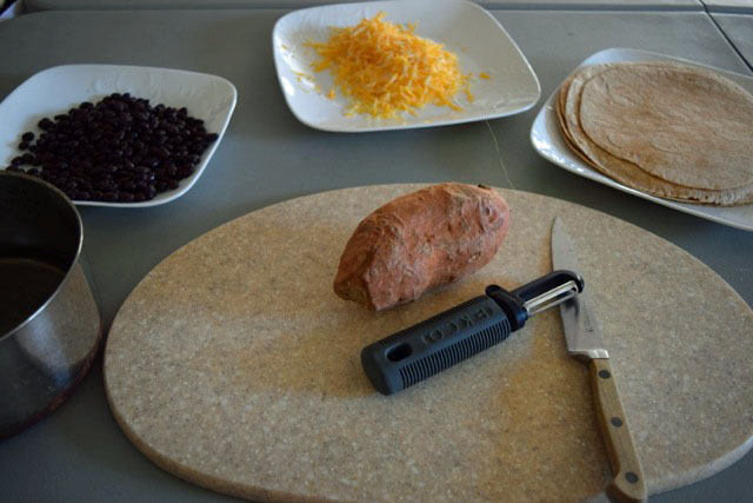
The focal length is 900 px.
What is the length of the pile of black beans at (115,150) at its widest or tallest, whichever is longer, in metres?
My estimate is 0.196 m.

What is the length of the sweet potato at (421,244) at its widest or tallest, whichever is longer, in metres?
My estimate is 0.151 m.

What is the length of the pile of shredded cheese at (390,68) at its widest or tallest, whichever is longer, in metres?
My estimate is 0.175 m.

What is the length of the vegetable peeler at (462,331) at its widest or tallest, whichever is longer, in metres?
My estimate is 0.176 m.

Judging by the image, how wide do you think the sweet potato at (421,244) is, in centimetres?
Looks like 7.7 cm.

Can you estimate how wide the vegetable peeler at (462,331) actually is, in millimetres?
Roughly 39 mm.

